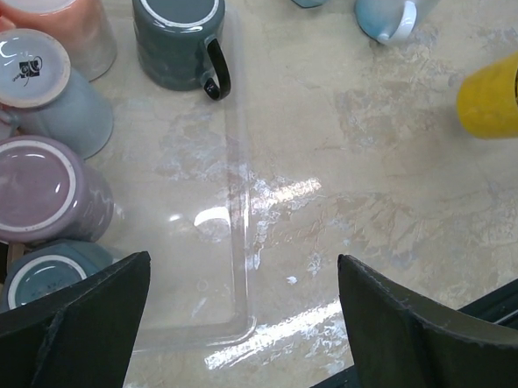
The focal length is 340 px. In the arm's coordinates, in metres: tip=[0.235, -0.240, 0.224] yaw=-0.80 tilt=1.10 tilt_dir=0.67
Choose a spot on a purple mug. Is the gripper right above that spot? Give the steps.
Purple mug: pixel (39, 194)
Spot straight below the gripper: (212, 281)
Error right in the image ≈ -0.135 m
Error up in the image ≈ 0.058 m
Image right, in the arm's axes = (cos(yaw), sin(yaw)) = (cos(-0.80), sin(-0.80)) = (0.697, -0.717)
Image up, in the arm's axes = (-sin(yaw), cos(yaw)) = (0.717, 0.697)
Move = error right × image right + error up × image up = -0.135 × (0.697, -0.717) + 0.058 × (0.717, 0.697) = (-0.053, 0.137) m
Goal = tip + move = (0.235, -0.240) + (-0.053, 0.137) = (0.182, -0.103) m
Length of the move = √((-0.053)² + 0.137²) = 0.147 m
Lined up (within 0.02 m)? 0.147 ≥ 0.02, so no
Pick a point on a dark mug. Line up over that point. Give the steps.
Dark mug: pixel (179, 26)
Spot straight below the gripper: (212, 281)
Error right in the image ≈ -0.042 m
Error up in the image ≈ 0.215 m
Image right, in the arm's axes = (cos(yaw), sin(yaw)) = (cos(-0.80), sin(-0.80)) = (0.697, -0.717)
Image up, in the arm's axes = (-sin(yaw), cos(yaw)) = (0.717, 0.697)
Move = error right × image right + error up × image up = -0.042 × (0.697, -0.717) + 0.215 × (0.717, 0.697) = (0.125, 0.180) m
Goal = tip + move = (0.235, -0.240) + (0.125, 0.180) = (0.360, -0.060) m
Length of the move = √(0.125² + 0.180²) = 0.219 m
Lined up to begin with (within 0.02 m)? 0.219 ≥ 0.02, so no
